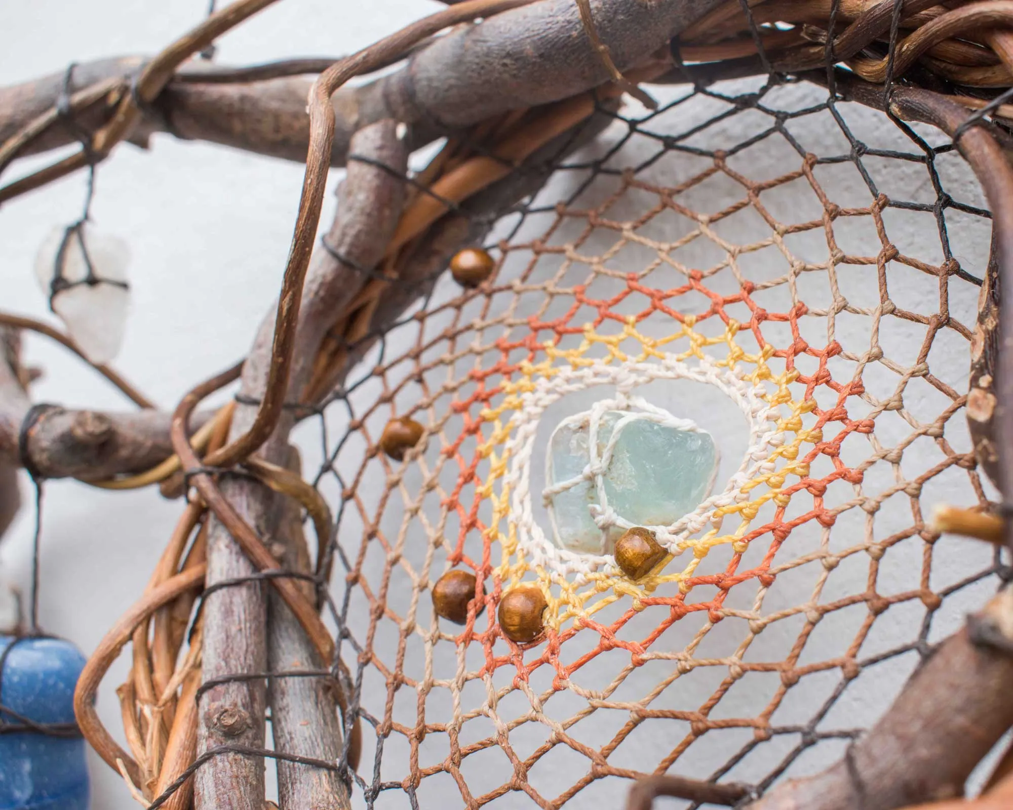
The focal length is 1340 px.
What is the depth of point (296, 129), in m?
0.252
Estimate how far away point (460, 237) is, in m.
0.251
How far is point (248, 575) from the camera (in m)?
0.219
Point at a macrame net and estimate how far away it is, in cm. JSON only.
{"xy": [727, 339], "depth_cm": 20.7}
